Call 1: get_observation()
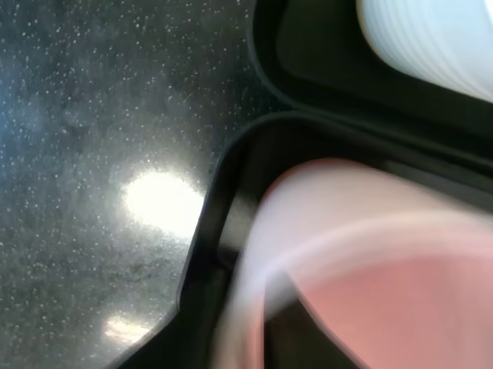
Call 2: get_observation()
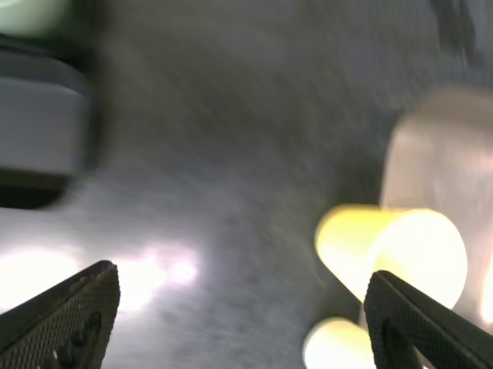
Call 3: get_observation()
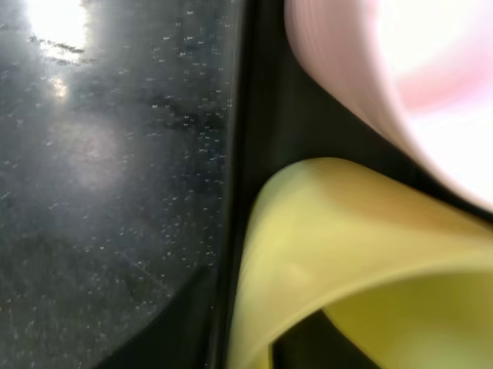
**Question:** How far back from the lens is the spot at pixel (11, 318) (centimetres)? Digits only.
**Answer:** 14.4

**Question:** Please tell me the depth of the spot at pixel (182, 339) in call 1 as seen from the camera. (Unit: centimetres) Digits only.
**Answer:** 6.5

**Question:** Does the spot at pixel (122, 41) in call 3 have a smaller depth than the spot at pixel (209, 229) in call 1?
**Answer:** yep

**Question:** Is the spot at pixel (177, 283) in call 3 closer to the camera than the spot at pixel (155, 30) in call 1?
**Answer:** nope

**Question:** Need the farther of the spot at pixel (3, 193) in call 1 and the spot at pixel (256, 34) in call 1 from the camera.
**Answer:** spot at pixel (3, 193) in call 1

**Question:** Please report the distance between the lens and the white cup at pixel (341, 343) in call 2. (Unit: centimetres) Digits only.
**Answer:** 26.2

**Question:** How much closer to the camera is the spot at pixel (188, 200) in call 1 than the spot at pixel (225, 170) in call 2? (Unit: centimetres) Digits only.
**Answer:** 11.5

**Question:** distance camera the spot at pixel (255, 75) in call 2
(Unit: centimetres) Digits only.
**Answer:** 25.8

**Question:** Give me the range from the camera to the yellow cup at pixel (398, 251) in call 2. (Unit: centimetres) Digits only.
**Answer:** 23.8

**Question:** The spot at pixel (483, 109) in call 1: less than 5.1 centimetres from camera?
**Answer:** nope

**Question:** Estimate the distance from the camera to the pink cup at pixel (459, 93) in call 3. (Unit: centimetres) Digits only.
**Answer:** 12.6

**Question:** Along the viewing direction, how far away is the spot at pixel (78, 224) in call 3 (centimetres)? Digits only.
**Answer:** 13.2

